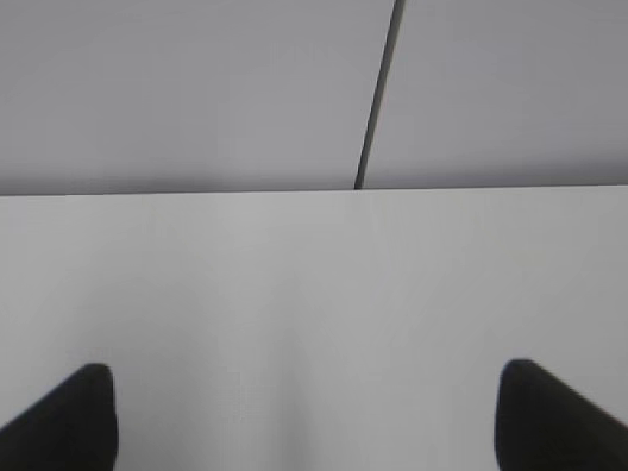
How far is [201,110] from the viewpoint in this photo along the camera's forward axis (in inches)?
15.63

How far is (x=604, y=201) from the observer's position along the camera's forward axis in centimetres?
45.3

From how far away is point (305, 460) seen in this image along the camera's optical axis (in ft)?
1.046

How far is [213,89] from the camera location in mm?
384

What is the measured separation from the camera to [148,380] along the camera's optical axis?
1.129ft

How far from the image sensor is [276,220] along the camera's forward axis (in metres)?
0.429

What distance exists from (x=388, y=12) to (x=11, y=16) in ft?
0.718

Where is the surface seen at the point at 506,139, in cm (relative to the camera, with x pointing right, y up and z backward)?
(14.3, 7.1, -44.3)

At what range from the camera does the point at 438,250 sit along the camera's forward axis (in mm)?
416

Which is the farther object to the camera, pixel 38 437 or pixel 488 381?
pixel 488 381

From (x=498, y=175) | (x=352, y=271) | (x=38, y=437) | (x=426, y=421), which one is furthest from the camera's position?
(x=498, y=175)

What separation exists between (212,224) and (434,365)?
18.4cm

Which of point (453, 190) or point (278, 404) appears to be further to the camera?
point (453, 190)

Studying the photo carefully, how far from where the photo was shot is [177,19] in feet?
1.124

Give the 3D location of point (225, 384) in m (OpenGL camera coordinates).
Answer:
(-0.052, -0.088, -0.345)

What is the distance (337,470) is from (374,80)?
0.241 meters

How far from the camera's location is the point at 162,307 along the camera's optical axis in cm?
37.7

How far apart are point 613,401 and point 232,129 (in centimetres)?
29.5

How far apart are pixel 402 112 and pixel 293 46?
9.6 cm

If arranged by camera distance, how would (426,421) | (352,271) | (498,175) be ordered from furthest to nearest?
(498,175) → (352,271) → (426,421)

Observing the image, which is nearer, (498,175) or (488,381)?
(488,381)

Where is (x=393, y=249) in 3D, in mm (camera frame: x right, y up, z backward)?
(56, -10, -415)

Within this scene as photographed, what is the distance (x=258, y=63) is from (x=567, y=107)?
0.725ft
